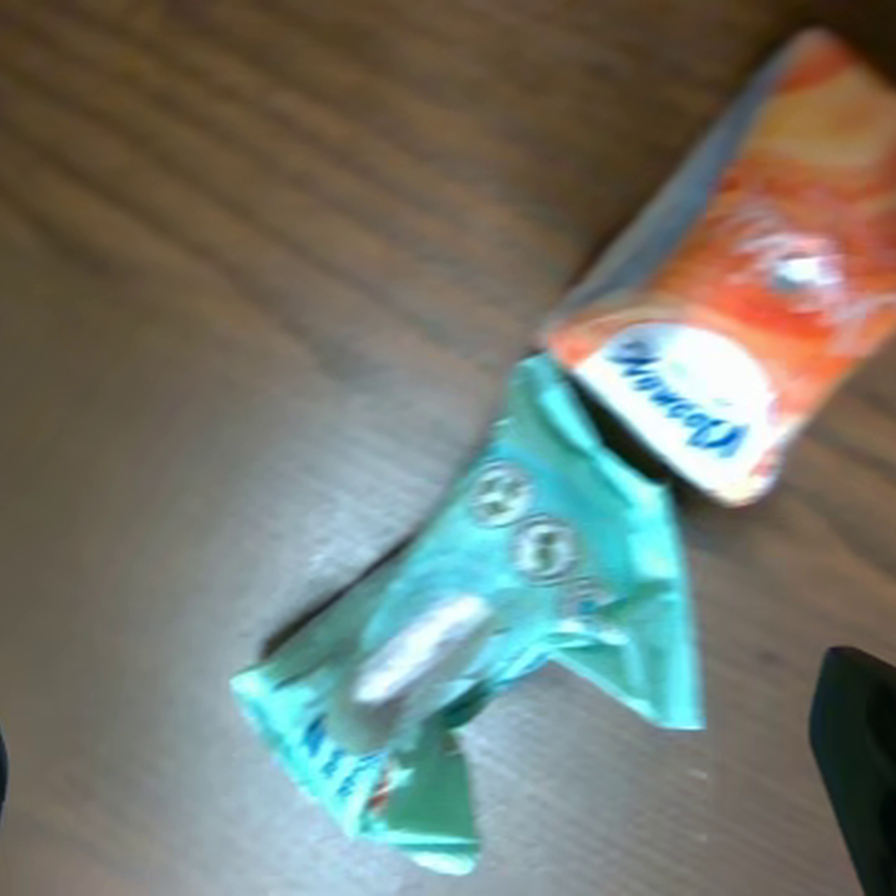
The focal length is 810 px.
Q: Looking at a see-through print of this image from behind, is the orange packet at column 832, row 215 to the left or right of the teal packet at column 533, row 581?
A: left
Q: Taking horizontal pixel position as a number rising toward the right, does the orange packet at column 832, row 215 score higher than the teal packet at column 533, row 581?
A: yes
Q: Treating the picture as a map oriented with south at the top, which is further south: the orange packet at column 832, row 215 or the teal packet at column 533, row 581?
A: the orange packet
